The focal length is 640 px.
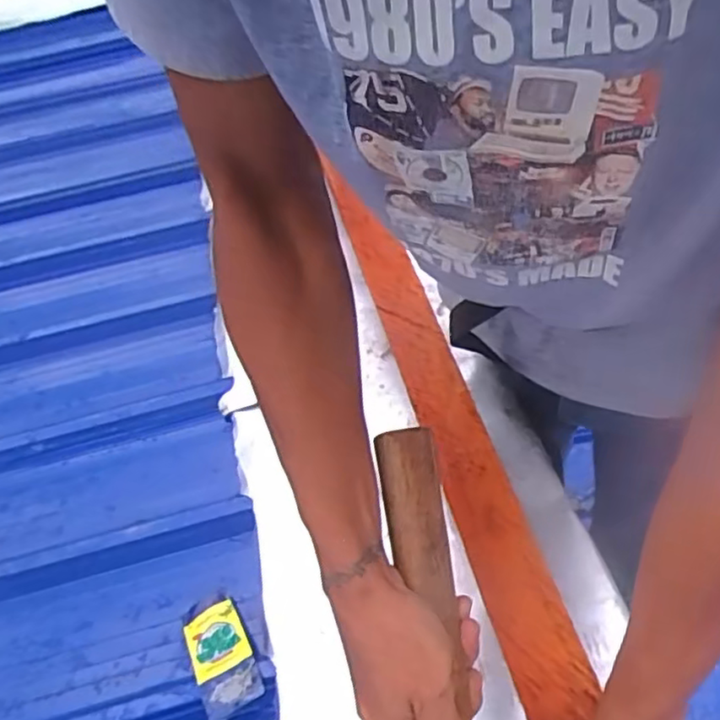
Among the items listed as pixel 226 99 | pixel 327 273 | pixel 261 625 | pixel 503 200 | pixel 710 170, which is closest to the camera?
pixel 710 170

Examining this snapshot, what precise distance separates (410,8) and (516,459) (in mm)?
444

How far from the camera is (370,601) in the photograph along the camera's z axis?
13.49 inches

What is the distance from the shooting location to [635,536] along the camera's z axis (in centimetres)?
62.9

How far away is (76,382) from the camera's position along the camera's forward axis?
3.968 feet

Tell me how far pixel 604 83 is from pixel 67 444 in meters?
1.086

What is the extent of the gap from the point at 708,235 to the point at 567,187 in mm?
62

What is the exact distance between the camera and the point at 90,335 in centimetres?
132.7

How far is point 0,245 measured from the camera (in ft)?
5.376

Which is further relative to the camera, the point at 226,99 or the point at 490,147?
the point at 226,99

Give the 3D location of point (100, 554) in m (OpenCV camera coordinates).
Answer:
(-0.362, 0.286, 0.949)

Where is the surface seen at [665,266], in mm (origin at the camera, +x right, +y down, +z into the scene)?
(143, -42, 287)

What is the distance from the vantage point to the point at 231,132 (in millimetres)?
358

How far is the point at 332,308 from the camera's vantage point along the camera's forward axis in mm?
388

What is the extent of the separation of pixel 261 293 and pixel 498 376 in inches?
13.27

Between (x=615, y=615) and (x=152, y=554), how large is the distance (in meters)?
0.685

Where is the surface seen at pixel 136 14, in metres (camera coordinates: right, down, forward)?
(-0.090, -0.142, 0.305)

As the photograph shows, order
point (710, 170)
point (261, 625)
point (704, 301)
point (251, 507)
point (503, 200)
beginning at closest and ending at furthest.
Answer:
1. point (710, 170)
2. point (503, 200)
3. point (704, 301)
4. point (261, 625)
5. point (251, 507)

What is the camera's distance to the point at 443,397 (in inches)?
23.08

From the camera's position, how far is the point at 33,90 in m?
2.297

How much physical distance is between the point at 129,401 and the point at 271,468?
32.4 cm

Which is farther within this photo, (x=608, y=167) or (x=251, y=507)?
(x=251, y=507)
